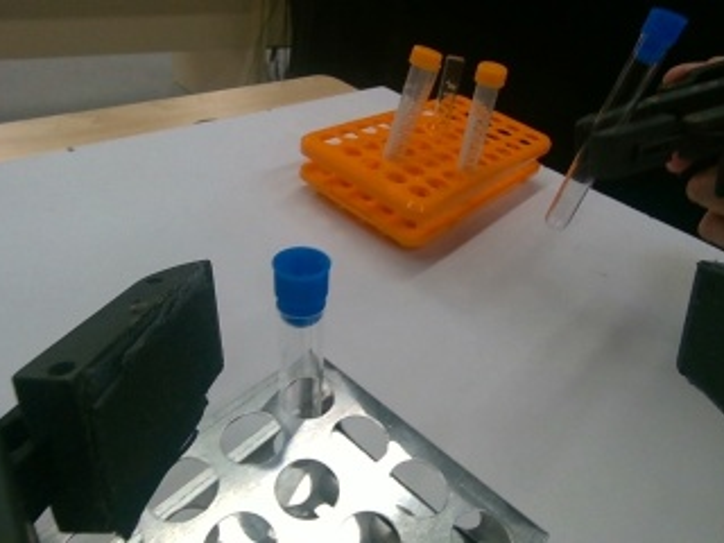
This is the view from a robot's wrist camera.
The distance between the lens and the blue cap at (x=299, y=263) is 14 cm.
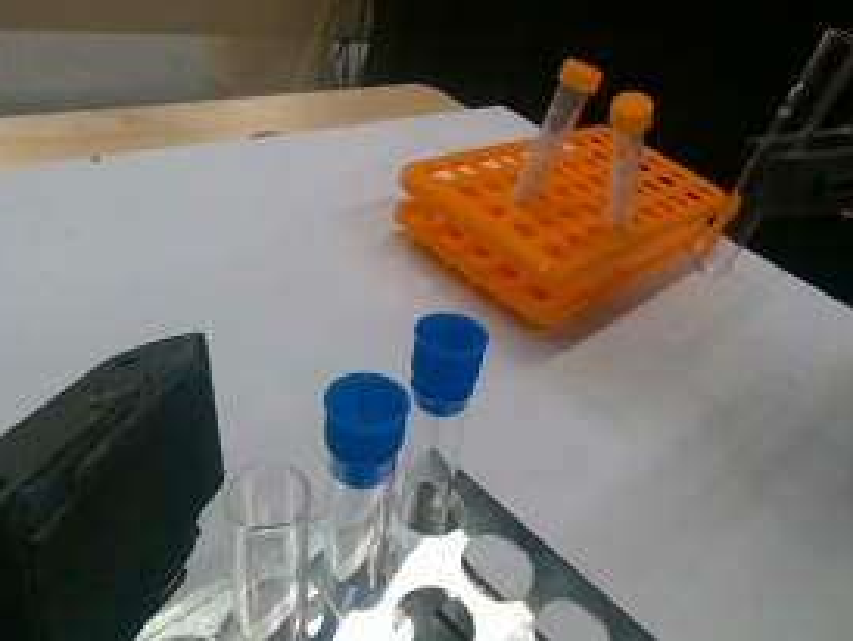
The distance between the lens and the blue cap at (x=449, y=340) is 15 cm.
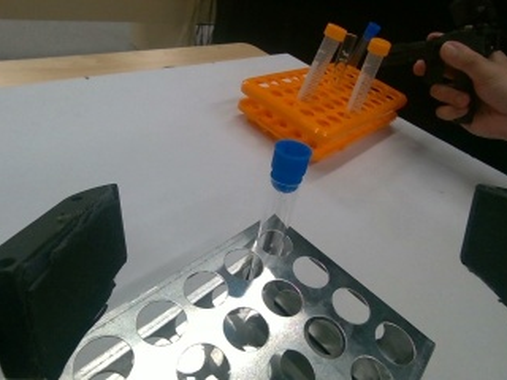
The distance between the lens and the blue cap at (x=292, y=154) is 15 cm.
